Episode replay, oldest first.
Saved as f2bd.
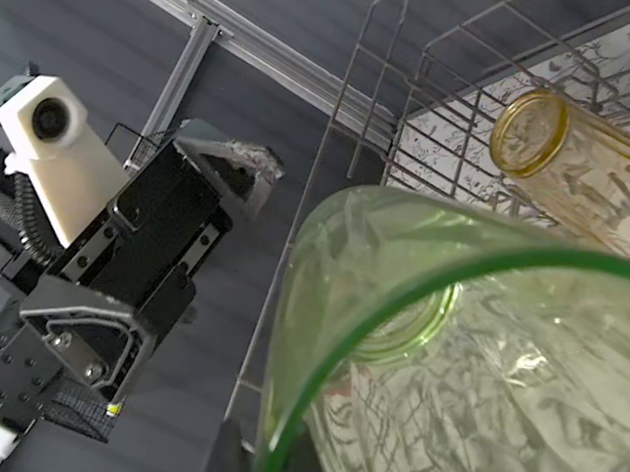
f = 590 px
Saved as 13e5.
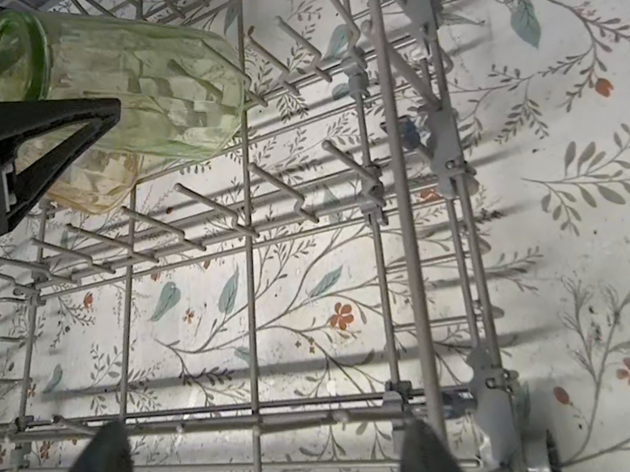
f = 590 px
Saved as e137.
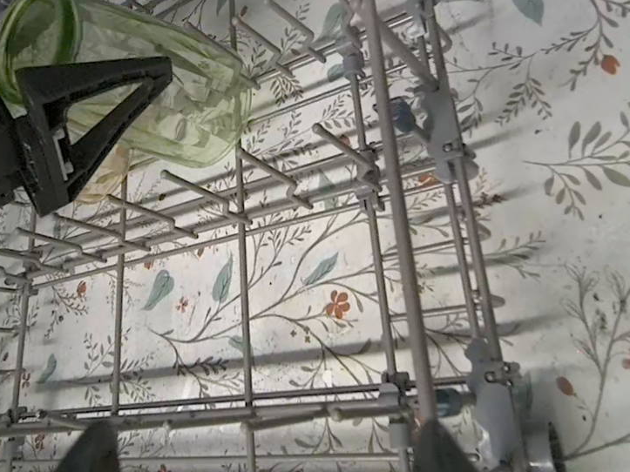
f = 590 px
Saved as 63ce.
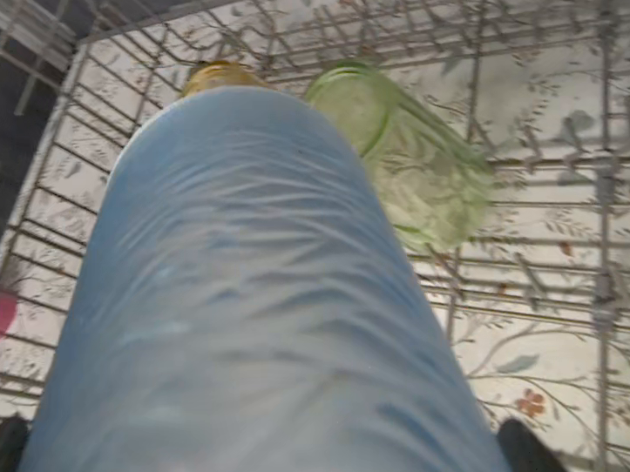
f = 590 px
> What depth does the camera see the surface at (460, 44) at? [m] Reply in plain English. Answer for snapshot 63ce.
I'd estimate 0.510 m.
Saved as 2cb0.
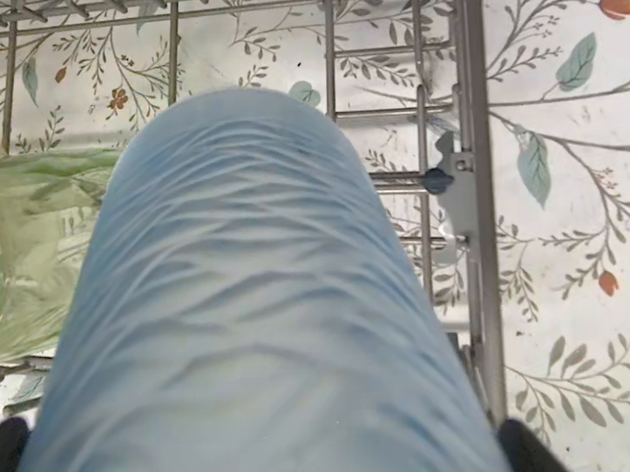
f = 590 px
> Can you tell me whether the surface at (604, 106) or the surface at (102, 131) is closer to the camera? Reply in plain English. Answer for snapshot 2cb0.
The surface at (604, 106) is nearer.
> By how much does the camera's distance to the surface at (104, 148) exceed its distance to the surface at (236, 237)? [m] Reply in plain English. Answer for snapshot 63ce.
About 0.648 m.
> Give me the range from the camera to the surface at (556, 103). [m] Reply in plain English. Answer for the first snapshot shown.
0.395 m.
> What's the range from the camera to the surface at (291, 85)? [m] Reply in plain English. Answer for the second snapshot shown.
Roughly 0.429 m from the viewpoint.
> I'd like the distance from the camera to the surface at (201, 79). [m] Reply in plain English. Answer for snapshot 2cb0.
About 0.345 m.
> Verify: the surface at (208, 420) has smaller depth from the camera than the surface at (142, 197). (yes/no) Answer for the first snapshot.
No.
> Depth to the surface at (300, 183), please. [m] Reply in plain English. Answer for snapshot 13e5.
Close to 0.415 m.
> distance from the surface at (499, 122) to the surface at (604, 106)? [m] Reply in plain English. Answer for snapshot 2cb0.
Looks like 0.050 m.
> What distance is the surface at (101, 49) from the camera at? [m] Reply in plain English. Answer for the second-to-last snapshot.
That's 0.845 m.
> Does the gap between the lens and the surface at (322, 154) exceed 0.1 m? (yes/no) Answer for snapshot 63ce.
Yes.
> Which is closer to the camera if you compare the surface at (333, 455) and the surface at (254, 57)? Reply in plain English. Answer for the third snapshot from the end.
The surface at (333, 455).
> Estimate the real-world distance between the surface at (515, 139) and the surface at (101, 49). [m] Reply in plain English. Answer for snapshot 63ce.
Roughly 0.647 m.
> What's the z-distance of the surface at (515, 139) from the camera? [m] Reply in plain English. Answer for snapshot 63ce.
The camera is 0.460 m from the surface at (515, 139).
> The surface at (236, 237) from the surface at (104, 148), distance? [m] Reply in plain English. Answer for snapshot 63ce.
approx 0.709 m
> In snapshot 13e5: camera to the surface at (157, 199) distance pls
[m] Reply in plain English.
It's 0.482 m away.
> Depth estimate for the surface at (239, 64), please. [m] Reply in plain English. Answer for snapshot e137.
It's roughly 0.378 m from the lens.
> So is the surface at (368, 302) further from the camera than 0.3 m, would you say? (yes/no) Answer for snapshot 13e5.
Yes.
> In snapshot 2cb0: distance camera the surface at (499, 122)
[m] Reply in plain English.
Somewhere near 0.312 m.
